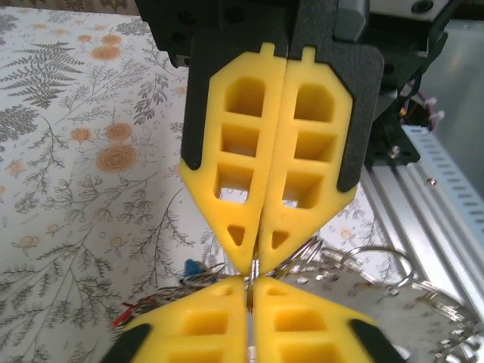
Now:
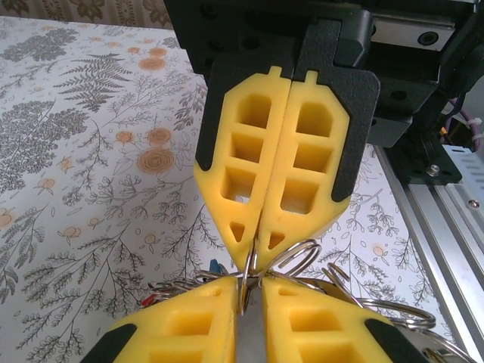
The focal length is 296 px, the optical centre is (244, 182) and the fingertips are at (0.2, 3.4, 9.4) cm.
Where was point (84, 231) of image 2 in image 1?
[42, 240]
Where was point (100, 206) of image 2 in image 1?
[59, 211]
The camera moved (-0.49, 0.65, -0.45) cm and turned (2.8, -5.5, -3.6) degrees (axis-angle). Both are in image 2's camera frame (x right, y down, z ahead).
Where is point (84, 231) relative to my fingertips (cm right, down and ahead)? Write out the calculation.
Match in image 1: (42, 240)
Lens distortion: small
With the camera's turn undone = (42, 240) rotated by (-2.8, 5.5, 3.6) degrees = (76, 240)
Parallax in y = 240 - 231 = 9 px, too small to triangulate
Depth ≈ 25.5 cm
Right of the camera ≈ -14.0 cm
Down from the camera ≈ 4.3 cm
From the fingertips = (right, down, depth) - fingertips = (-14.0, 4.3, 25.5) - (0.2, 3.4, 9.4) = (-14.2, 0.9, 16.1) cm
Would closing now pinch that exact spot? no
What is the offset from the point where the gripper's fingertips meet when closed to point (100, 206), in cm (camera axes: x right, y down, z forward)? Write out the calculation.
Match in image 1: (59, 211)
Lens distortion: small
With the camera's turn undone = (59, 211) rotated by (-2.8, 5.5, 3.6) degrees = (94, 213)
Parallax in y = 213 - 206 = 7 px, too small to triangulate
Depth ≈ 27.4 cm
Right of the camera = (x - centre x) × depth / focal length = (100 - 244) × 27.4 / 296 = -13.3 cm
Down from the camera = (y - centre y) × depth / focal length = (206 - 182) × 27.4 / 296 = 2.2 cm
From the fingertips = (right, down, depth) - fingertips = (-13.3, 2.2, 27.4) - (0.2, 3.4, 9.4) = (-13.5, -1.2, 18.0) cm
Would closing now pinch that exact spot? no
